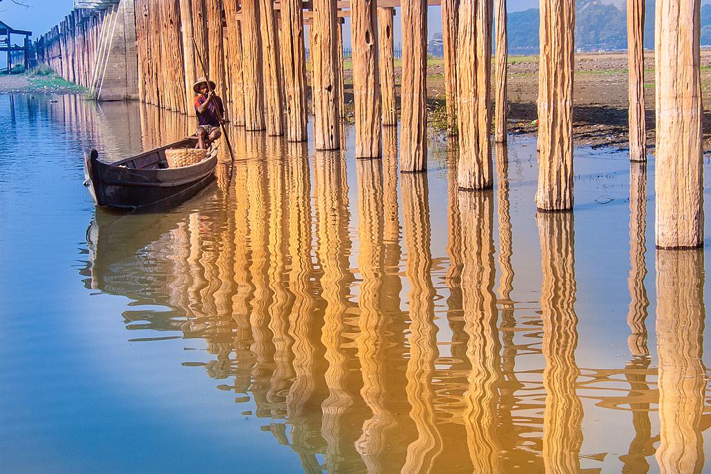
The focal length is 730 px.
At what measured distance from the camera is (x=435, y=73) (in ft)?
145

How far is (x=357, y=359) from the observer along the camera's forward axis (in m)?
4.30

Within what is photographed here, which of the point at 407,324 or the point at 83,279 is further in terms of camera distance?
the point at 83,279

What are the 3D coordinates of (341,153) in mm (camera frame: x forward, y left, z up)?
(12984, 240, 1470)

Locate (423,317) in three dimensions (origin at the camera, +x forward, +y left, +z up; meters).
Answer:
(4.97, -0.46, -0.54)

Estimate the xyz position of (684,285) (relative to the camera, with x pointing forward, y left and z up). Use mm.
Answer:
(5406, -2425, -356)

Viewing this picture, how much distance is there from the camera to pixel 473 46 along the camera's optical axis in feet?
26.6

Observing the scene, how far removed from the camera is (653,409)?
358 cm

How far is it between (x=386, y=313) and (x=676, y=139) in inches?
108

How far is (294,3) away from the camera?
12992 mm

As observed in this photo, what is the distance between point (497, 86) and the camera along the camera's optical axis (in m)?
12.3

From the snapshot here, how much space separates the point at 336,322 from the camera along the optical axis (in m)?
4.92

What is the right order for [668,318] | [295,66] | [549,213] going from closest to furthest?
[668,318]
[549,213]
[295,66]

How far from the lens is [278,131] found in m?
15.8

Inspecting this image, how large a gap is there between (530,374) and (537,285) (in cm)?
166

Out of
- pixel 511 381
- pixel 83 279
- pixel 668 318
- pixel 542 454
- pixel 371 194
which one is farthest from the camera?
pixel 371 194

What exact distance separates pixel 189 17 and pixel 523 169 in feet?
30.2

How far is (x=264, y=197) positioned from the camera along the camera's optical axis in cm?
953

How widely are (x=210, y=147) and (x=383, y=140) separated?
4586mm

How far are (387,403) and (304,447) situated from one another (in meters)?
0.56

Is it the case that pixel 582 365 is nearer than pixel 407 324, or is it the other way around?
pixel 582 365

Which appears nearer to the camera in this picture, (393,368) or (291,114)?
(393,368)

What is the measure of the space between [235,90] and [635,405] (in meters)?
15.4
